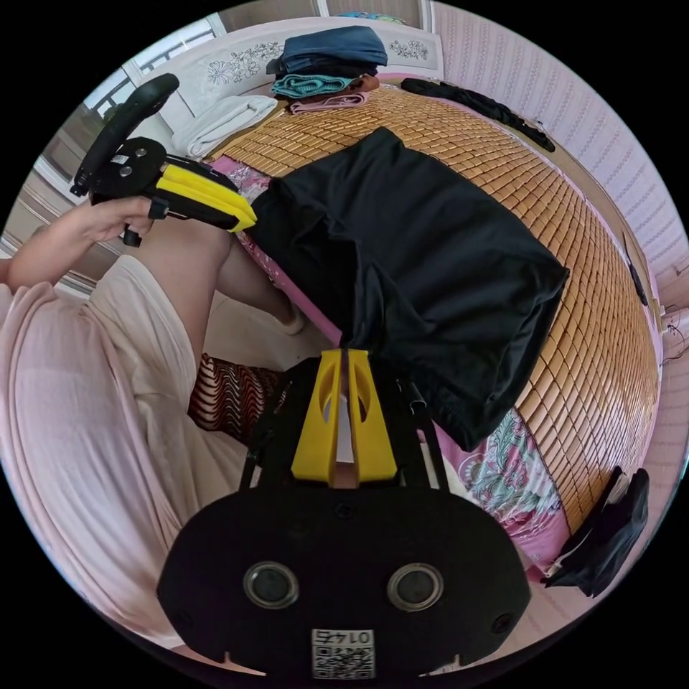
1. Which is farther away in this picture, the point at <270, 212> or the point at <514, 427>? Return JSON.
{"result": "point at <270, 212>"}
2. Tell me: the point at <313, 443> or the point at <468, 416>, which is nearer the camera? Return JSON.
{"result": "point at <313, 443>"}
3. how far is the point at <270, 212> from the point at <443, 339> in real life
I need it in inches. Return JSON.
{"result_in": 11.3}
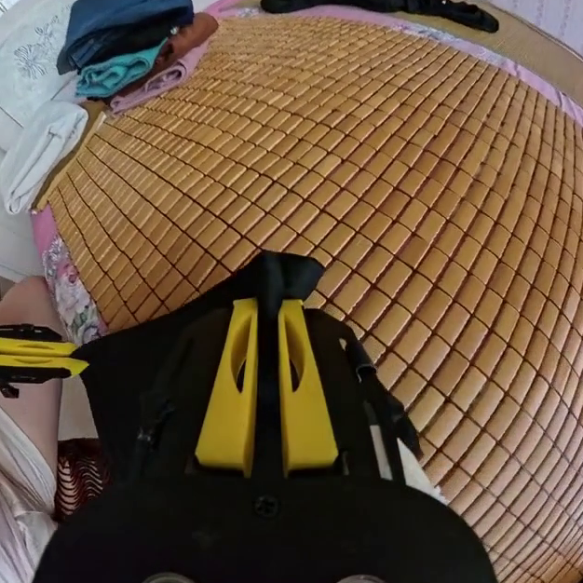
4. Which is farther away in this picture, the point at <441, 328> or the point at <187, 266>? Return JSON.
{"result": "point at <187, 266>"}
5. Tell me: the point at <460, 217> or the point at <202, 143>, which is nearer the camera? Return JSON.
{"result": "point at <460, 217>"}
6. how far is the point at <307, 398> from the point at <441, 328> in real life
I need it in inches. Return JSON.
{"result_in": 7.4}
